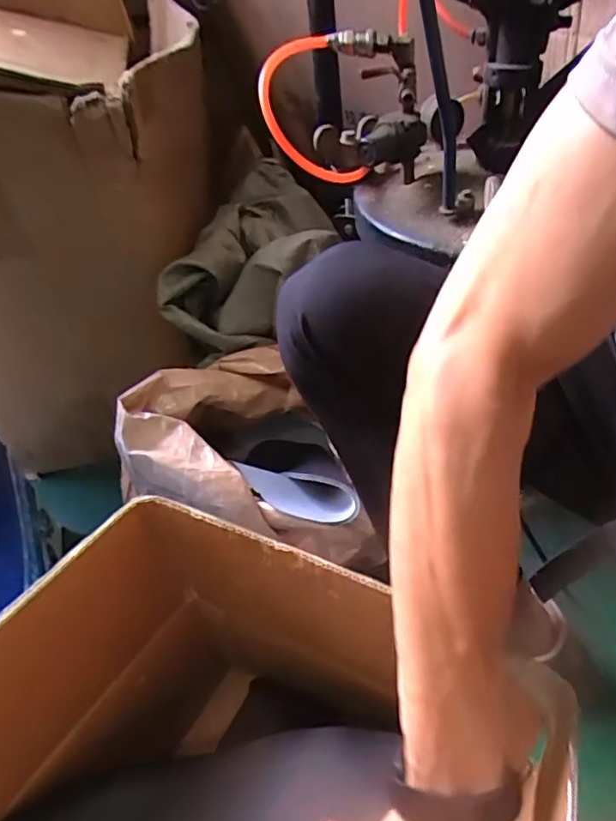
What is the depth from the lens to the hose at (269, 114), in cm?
56.0
